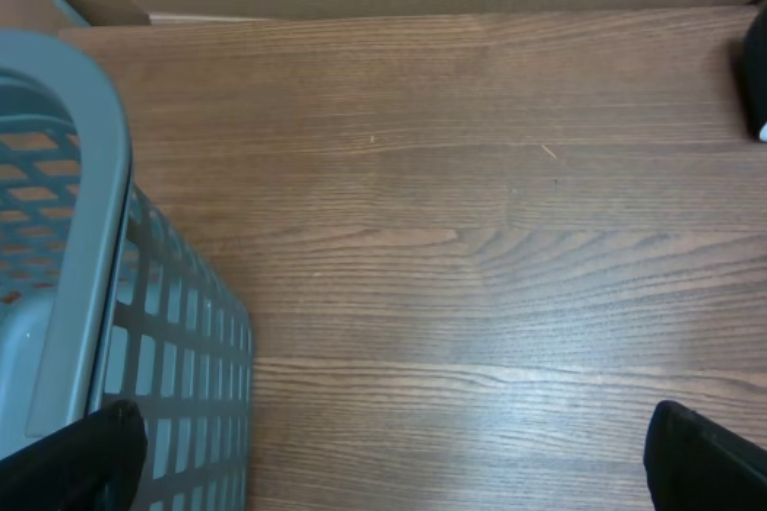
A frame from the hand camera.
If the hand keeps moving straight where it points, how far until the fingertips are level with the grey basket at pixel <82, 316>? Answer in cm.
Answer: 5.5 centimeters.
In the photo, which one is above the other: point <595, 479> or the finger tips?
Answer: The finger tips.
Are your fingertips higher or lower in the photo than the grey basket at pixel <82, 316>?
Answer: Lower.
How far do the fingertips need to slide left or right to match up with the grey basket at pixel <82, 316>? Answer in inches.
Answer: Left: 3.8 inches.
